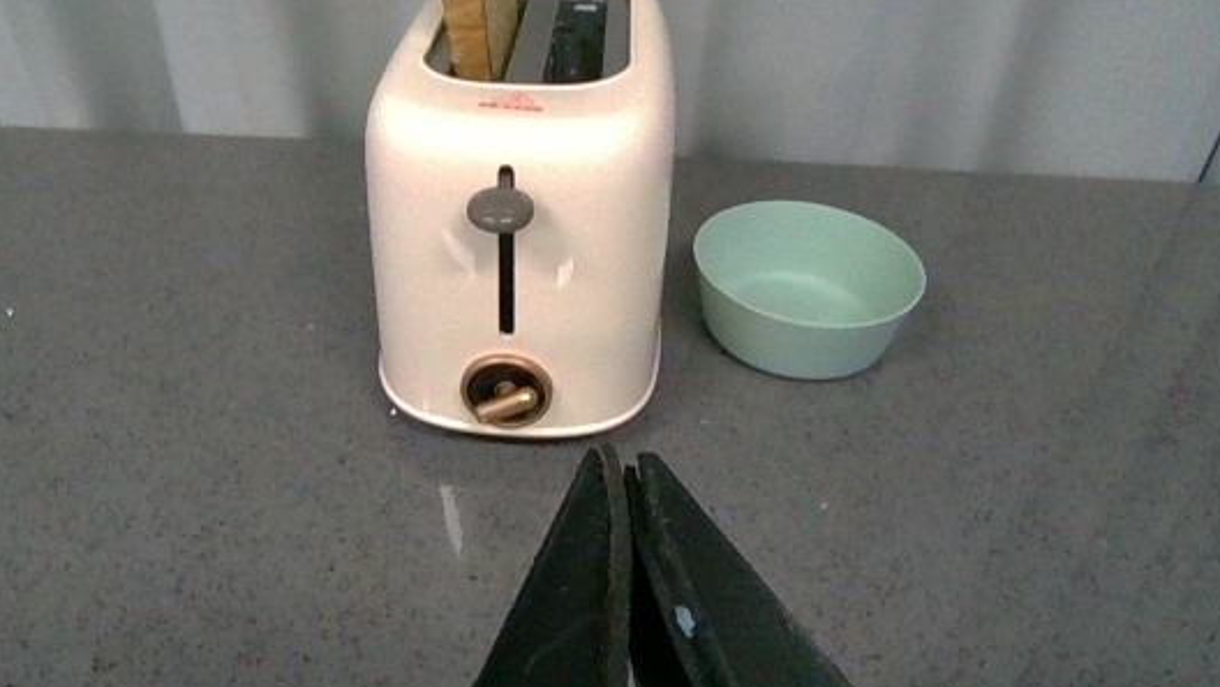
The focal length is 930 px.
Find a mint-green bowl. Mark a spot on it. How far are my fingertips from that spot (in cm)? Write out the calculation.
Where the fingertips would meet: pixel (613, 483), depth ≈ 10.2 cm
Mint-green bowl: pixel (807, 287), depth ≈ 54.1 cm
Forward = object depth - fingertip depth = 54.1 - 10.2 = 43.9 cm
Right of the fingertips ≈ 15.2 cm
Down from the fingertips ≈ -2.2 cm
Straight-line distance = √(forward² + right² + down²) = √(43.9² + 15.2² + (-2.2)²) = 46.5 cm
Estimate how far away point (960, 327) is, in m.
0.519
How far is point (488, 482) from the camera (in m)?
0.412
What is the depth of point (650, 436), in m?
0.438
